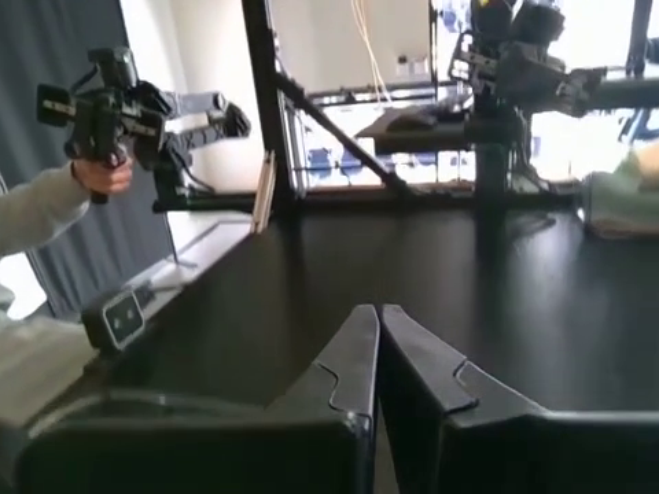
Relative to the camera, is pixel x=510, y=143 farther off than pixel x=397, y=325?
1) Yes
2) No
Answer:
1) Yes
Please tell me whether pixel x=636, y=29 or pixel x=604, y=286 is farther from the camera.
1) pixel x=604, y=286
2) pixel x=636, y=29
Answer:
2) pixel x=636, y=29
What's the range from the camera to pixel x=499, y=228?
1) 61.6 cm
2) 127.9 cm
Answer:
1) 61.6 cm
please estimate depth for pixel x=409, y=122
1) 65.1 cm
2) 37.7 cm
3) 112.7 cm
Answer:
3) 112.7 cm
